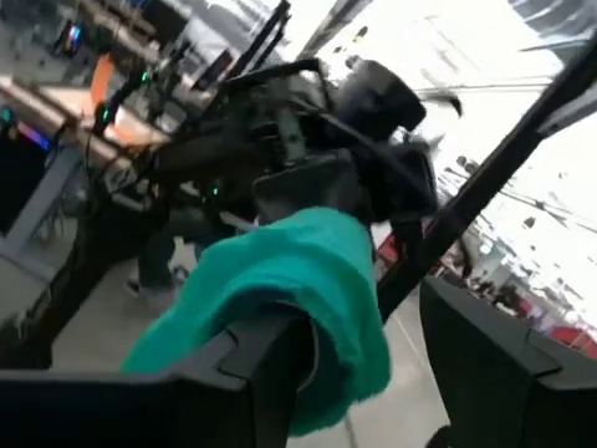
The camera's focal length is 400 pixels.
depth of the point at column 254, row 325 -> 76 millimetres
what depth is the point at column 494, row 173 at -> 499 millimetres
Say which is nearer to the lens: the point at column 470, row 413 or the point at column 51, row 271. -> the point at column 470, row 413
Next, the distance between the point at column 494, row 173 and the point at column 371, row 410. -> 3055 millimetres
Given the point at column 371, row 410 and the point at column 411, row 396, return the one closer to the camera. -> the point at column 371, row 410
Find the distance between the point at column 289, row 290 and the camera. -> 90 millimetres
